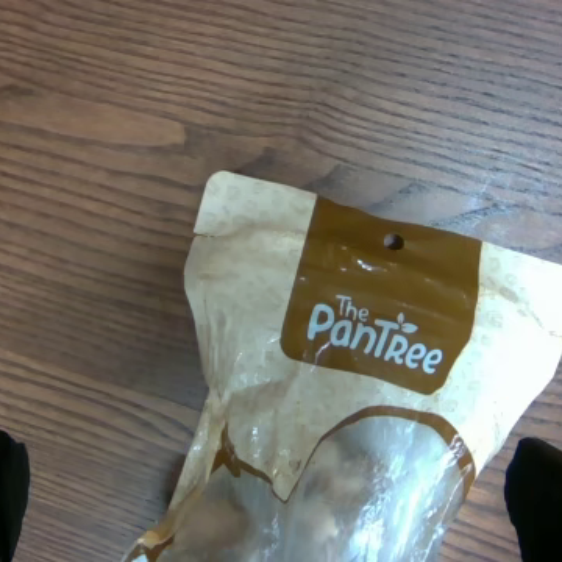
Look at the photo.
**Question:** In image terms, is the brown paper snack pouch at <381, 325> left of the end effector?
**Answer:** No

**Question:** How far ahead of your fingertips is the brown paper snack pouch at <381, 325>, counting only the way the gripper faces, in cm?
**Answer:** About 8.8 cm

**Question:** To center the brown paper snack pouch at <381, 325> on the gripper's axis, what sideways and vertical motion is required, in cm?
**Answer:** 4.4 cm to the right; 2.3 cm down

